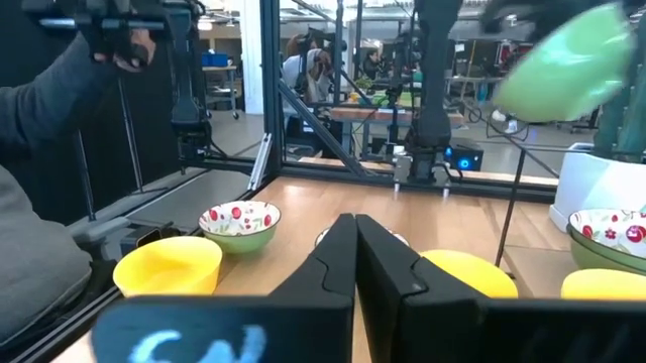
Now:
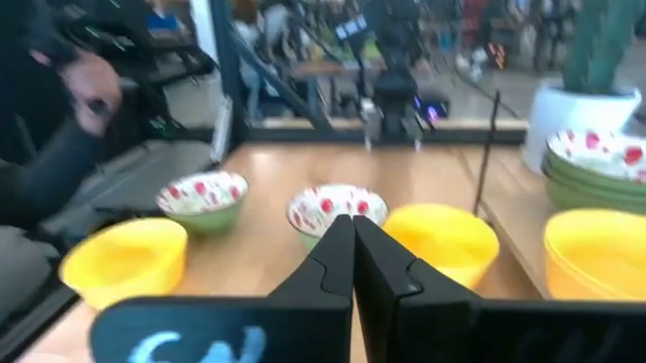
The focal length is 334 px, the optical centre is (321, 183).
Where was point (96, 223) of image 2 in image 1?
[144, 236]
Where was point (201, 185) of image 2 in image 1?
[237, 209]
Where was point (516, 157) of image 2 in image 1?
[544, 214]
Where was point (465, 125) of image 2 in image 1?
[495, 178]
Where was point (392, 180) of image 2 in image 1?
[417, 225]
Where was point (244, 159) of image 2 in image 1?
[278, 192]
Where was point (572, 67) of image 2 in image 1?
[603, 131]
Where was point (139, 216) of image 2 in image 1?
[182, 234]
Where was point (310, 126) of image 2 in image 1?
[342, 166]
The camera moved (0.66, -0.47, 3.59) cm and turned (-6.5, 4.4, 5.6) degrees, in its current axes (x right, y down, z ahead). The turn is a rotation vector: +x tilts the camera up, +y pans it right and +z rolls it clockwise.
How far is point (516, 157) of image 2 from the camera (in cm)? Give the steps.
Same point in image 1: (544, 214)
Lens distortion: small
Without the rotation = (544, 214) rotated by (6.5, -4.4, -5.6) degrees = (509, 156)
Shift in x = 509 - 516 = -7 px, too small to triangulate
Depth by eye ≈ 68.7 cm
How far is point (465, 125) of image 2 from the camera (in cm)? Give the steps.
Same point in image 1: (495, 178)
Lens distortion: small
Without the rotation = (495, 178) rotated by (6.5, -4.4, -5.6) degrees = (462, 125)
Shift in x = 462 - 465 = -3 px, too small to triangulate
Depth by eye ≈ 80.7 cm
